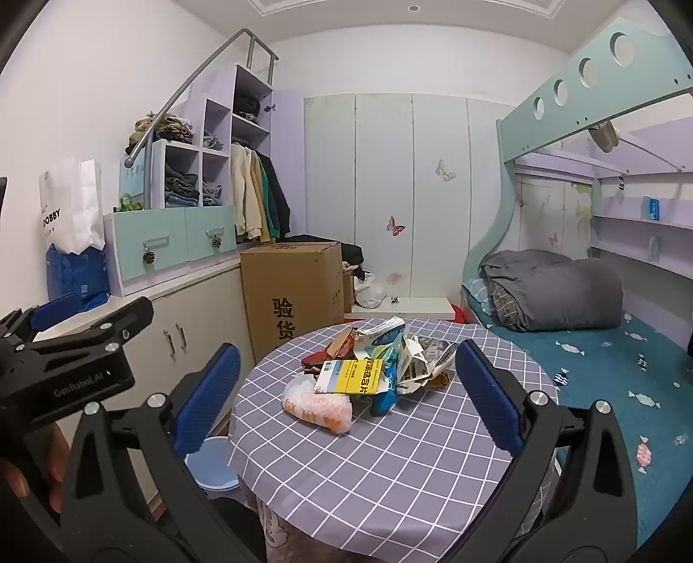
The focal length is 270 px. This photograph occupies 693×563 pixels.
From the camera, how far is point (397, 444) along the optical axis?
0.29m

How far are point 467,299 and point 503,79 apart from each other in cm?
173.9

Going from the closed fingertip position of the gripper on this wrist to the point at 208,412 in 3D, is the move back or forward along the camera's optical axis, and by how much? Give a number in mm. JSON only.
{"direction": "back", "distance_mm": 53}

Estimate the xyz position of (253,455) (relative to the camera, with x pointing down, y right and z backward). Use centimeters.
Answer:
(24.2, -12.1, -26.5)

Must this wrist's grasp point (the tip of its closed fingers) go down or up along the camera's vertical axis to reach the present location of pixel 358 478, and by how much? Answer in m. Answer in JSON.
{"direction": "down", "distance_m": 0.209}

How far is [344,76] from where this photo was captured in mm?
1647

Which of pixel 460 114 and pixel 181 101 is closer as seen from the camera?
pixel 181 101

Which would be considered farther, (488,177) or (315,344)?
(488,177)

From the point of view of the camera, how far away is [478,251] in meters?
1.70

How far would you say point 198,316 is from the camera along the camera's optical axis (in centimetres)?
97.4

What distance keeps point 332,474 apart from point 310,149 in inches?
75.02

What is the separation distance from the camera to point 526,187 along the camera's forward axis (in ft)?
5.06

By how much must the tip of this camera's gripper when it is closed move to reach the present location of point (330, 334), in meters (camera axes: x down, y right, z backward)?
(0.127, -0.042, -0.511)

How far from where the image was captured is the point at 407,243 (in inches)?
71.20

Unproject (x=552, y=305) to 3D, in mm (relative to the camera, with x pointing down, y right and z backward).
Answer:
(187, 1007, -1017)

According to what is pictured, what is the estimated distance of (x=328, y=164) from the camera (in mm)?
1790

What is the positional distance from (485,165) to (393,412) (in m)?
1.79

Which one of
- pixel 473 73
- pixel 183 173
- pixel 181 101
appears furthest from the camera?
pixel 473 73

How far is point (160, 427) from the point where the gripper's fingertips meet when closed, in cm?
9.5

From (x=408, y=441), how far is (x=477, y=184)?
1764 millimetres

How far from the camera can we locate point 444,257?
178.0cm

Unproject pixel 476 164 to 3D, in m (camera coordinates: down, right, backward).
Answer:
(-0.715, 0.895, -1.607)

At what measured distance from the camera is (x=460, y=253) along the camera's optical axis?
5.750ft

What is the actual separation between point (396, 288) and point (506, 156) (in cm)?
122.6

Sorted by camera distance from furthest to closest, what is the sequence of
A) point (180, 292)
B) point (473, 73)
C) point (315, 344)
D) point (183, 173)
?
point (473, 73) → point (183, 173) → point (180, 292) → point (315, 344)

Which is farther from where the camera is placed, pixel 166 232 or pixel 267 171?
pixel 267 171

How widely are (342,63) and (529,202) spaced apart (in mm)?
1744
